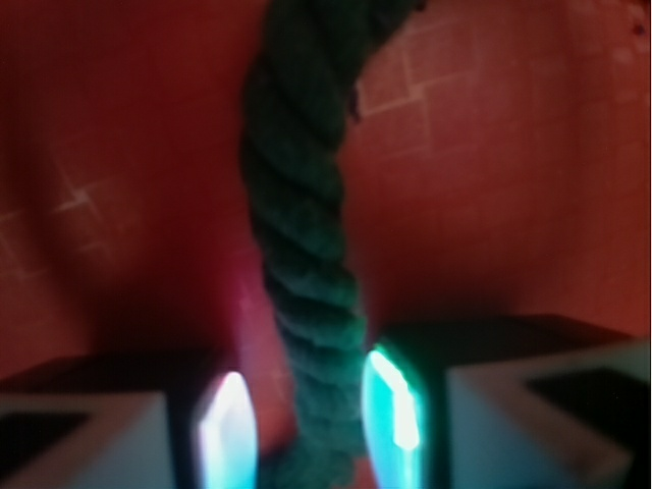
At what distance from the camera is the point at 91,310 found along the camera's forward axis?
0.197 ft

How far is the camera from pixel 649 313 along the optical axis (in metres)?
0.066

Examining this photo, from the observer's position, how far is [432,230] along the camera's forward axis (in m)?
0.059

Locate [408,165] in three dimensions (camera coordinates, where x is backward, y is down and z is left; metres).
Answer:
(-0.055, -0.014, -0.016)

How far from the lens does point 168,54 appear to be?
0.154 ft

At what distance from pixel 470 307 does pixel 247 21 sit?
63 mm

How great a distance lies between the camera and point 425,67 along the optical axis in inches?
1.94

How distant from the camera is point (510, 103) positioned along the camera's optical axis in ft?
0.169

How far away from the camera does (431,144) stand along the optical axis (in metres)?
0.054

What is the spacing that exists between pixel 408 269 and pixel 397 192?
0.015 meters

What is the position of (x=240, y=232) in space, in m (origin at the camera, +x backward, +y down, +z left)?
(-0.057, -0.003, 0.012)

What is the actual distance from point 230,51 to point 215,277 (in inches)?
1.43

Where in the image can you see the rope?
(306, 234)

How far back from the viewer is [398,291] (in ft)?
0.202

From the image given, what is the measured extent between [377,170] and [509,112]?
23mm
